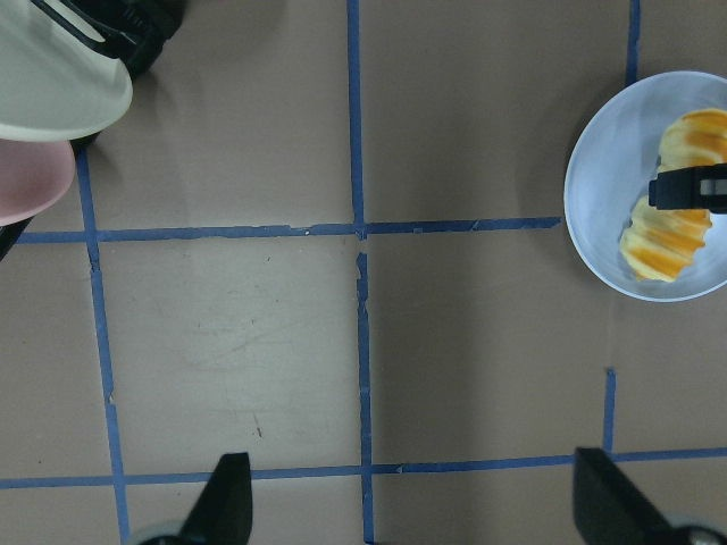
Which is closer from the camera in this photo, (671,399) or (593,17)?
(593,17)

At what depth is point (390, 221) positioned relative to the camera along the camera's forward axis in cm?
48.2

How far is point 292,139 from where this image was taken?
46.2cm

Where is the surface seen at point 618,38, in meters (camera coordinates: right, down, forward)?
(0.211, -0.200, 0.454)

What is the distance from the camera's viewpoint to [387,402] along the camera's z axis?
1.700 feet

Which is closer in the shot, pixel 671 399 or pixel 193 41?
pixel 193 41

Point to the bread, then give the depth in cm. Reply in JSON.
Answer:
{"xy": [670, 239], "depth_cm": 46.1}

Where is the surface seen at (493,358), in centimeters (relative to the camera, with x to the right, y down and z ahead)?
(11.7, 8.4, 51.4)

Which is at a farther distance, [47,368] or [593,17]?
[47,368]

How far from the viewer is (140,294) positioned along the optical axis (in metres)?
0.487

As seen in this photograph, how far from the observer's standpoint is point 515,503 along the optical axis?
21.60 inches

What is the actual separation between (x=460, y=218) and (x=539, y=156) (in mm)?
88

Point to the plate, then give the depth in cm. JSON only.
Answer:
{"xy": [602, 183], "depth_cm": 47.9}

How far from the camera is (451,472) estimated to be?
53.7 cm

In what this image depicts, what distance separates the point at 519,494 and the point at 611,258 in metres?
0.258

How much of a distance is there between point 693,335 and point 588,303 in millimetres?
114

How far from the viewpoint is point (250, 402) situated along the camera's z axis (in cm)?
51.3

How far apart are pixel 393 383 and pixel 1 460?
1.279ft

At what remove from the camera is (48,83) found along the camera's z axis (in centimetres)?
34.7
